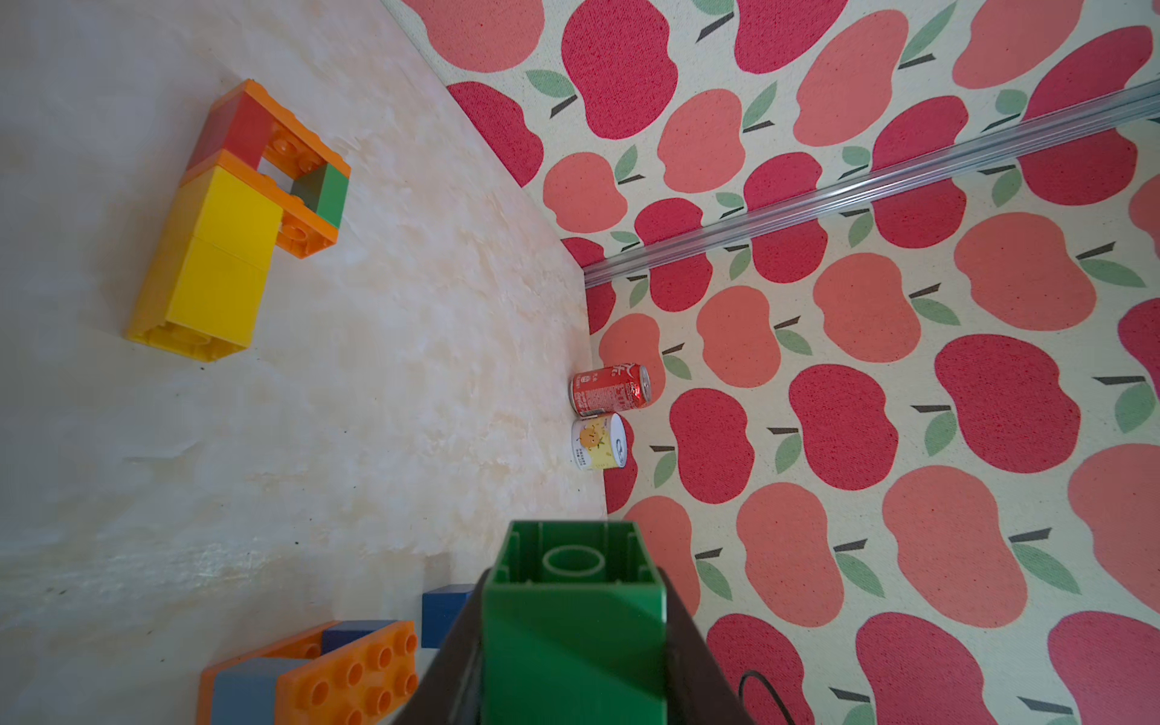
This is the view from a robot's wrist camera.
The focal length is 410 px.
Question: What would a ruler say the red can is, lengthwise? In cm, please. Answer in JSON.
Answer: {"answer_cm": 12}

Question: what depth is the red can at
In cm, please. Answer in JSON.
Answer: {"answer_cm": 60}

